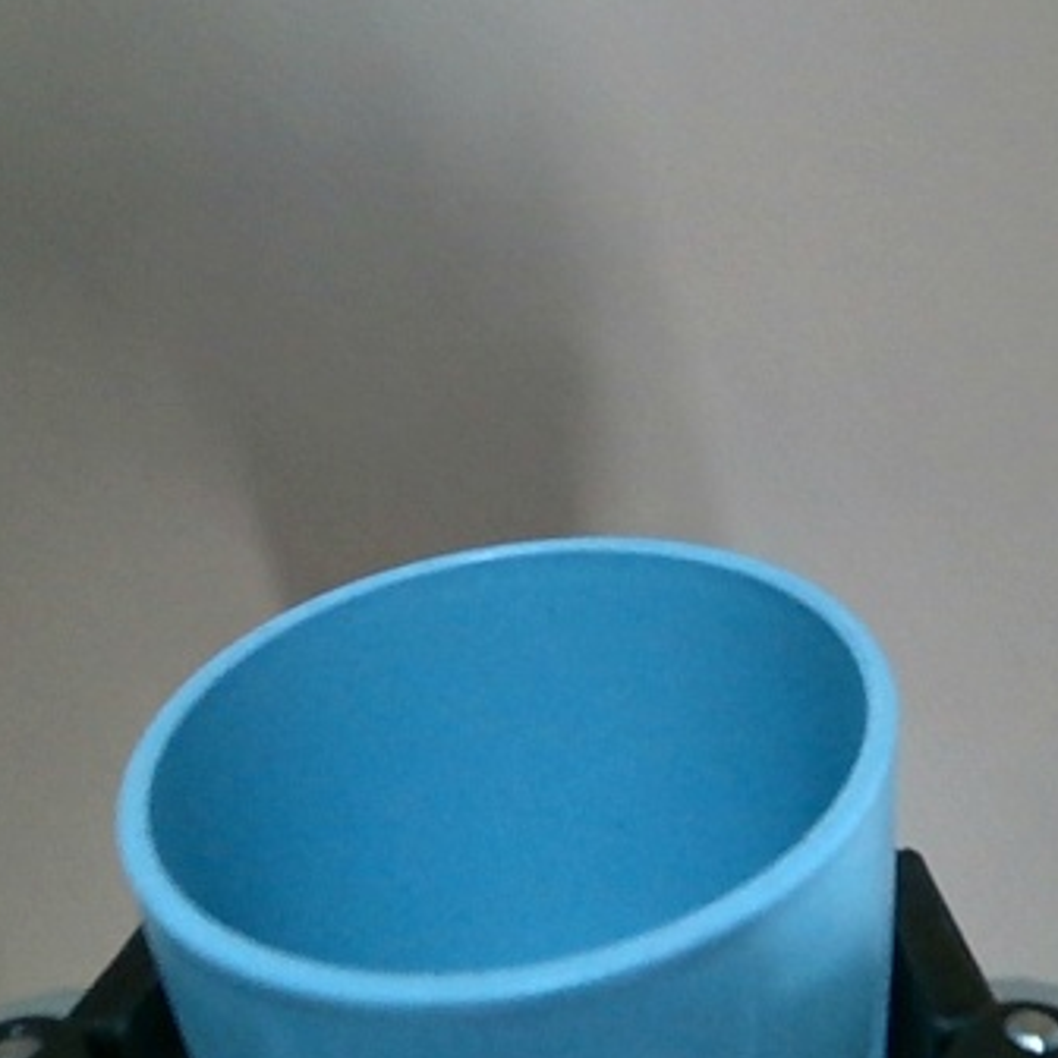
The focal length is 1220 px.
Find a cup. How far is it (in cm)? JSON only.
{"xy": [505, 848], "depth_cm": 16.3}
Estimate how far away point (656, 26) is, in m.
0.278
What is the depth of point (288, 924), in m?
0.145
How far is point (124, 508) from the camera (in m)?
0.268
